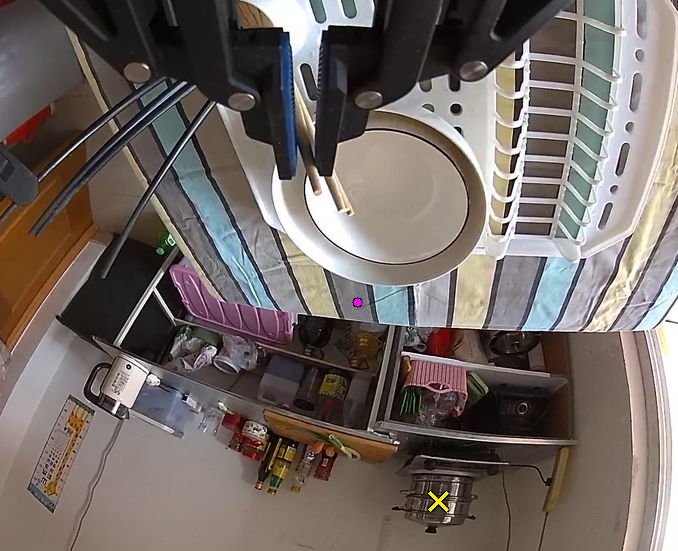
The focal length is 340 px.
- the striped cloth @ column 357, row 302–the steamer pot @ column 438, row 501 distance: 0.93 m
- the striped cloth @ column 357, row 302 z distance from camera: 0.46 m
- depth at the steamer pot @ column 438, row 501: 0.93 m
